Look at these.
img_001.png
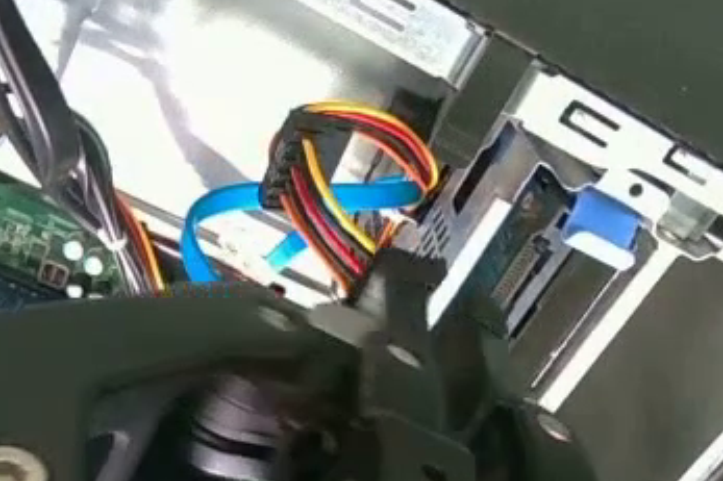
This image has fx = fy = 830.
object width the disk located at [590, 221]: 17 millimetres.
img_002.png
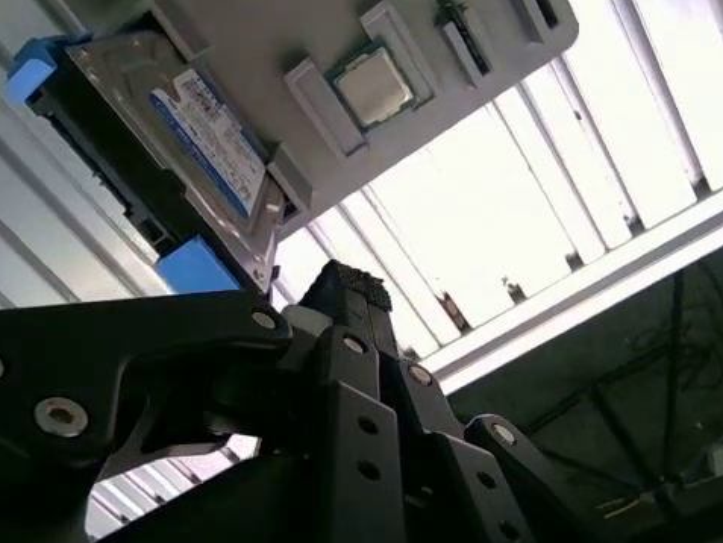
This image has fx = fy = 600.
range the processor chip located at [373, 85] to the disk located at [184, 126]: 123 millimetres.
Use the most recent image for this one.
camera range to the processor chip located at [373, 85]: 312 millimetres.
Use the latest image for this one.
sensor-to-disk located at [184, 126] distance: 233 millimetres.
